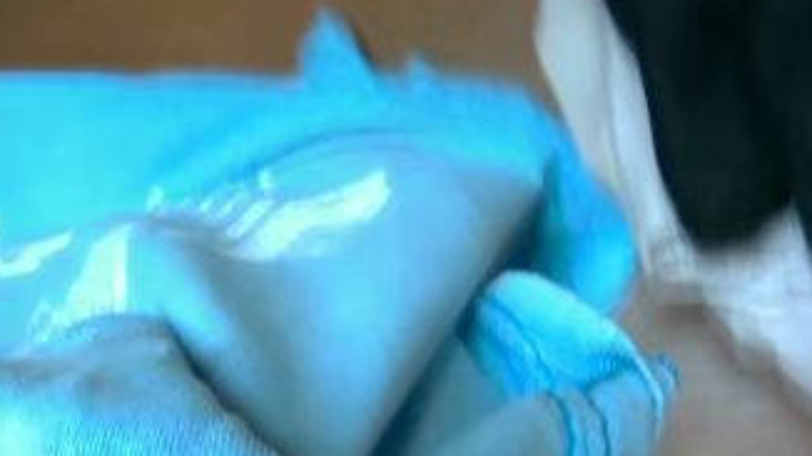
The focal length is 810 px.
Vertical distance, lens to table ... 0.41 m
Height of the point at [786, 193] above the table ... 0.12 m
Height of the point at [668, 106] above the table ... 0.13 m
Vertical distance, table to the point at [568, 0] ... 0.07 m
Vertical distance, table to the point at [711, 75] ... 0.13 m
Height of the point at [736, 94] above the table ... 0.13 m
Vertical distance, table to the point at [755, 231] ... 0.11 m
